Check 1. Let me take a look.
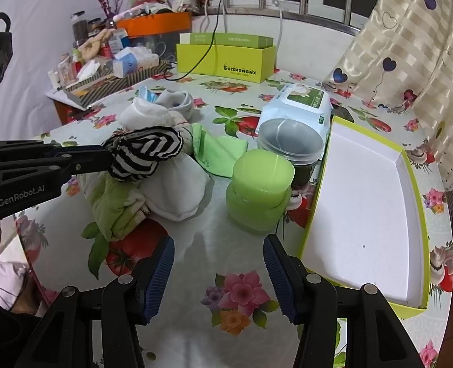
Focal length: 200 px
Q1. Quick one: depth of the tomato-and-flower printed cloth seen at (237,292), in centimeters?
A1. 14.8 cm

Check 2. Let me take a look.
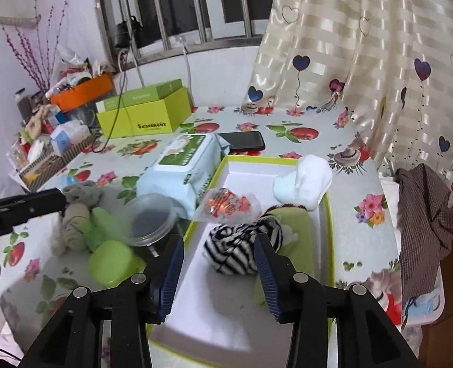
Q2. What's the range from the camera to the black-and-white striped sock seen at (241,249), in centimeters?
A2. 18.6 cm

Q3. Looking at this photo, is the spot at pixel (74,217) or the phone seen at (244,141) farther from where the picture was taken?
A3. The phone seen at (244,141)

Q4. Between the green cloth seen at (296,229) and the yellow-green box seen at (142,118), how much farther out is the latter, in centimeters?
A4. 30.9 cm

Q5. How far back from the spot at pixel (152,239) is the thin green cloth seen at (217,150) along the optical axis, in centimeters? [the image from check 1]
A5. 7.2 cm

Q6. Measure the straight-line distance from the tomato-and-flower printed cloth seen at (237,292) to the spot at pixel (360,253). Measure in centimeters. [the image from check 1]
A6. 13.2 cm

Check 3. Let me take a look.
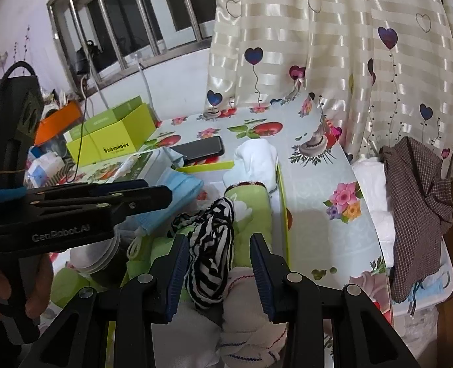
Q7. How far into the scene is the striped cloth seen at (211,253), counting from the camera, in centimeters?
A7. 15.1 cm

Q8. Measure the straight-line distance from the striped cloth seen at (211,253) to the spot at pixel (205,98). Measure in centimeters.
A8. 50.9 cm

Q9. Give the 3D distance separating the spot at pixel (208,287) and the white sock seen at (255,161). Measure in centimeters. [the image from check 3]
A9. 15.4 cm

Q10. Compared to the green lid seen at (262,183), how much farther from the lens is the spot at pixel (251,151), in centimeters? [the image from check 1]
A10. 2.4 cm

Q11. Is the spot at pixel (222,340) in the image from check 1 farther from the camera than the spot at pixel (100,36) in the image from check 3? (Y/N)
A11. N

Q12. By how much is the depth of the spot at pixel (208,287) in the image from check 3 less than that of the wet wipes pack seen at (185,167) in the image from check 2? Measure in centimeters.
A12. 12.7 cm

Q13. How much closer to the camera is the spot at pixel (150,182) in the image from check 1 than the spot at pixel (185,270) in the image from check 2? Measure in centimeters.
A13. 2.8 cm

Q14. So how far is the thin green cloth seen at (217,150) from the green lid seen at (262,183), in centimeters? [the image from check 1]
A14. 11.5 cm

